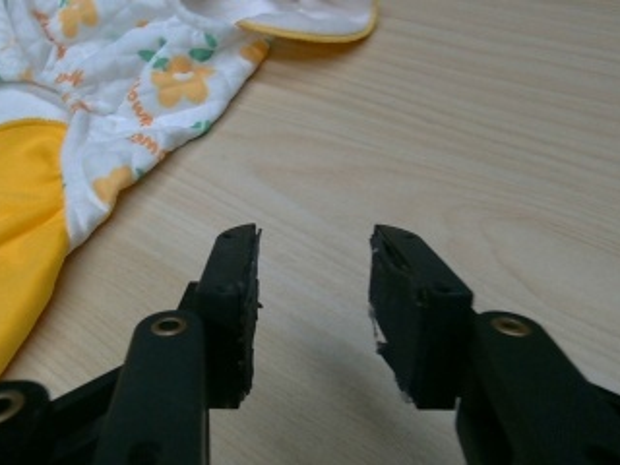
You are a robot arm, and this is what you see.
Prompt: quick check: the garment at [24, 163] or the point at [163, 279] closer to cam?
Response: The point at [163, 279]

Prompt: Figure out whether the point at [553, 31] or the point at [475, 272] is nearer the camera.
Response: The point at [475, 272]

Prompt: i need the depth for the point at [558, 148]
(Unit: centimeters)
Response: 17.7 centimetres

Prompt: Length of the straight line joining the point at [558, 148] and the garment at [24, 163]? (Unit: centimeters)
Response: 23.6 centimetres

Prompt: Find the distance between the point at [584, 343] and the camera. (Unit: centimeters)
Response: 13.2 centimetres

